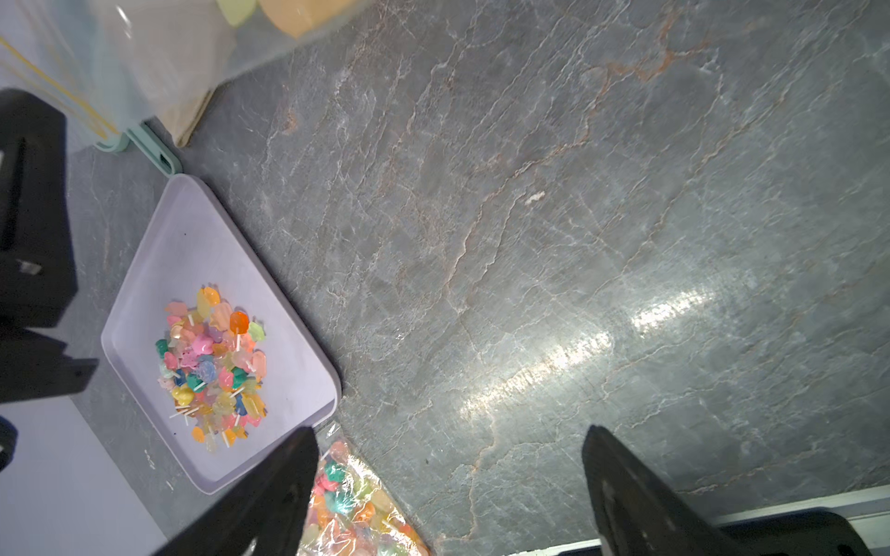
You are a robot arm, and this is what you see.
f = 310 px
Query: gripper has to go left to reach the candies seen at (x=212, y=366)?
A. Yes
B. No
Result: A
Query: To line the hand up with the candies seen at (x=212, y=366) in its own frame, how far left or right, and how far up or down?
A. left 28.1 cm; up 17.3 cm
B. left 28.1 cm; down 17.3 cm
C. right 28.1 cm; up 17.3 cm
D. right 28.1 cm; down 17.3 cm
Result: B
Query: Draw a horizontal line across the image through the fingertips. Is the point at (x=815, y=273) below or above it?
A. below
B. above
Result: B
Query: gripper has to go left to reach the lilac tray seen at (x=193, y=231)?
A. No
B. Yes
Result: B
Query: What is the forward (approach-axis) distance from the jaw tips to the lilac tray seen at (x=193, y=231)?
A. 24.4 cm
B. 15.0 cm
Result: A
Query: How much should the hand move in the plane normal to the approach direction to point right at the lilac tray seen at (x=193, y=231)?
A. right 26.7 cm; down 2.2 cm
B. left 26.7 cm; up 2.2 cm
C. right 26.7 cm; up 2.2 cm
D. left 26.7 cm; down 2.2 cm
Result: D
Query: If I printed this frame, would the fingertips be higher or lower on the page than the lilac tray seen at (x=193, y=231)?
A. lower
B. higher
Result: A
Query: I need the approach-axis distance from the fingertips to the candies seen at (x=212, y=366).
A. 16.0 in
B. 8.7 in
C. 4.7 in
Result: B
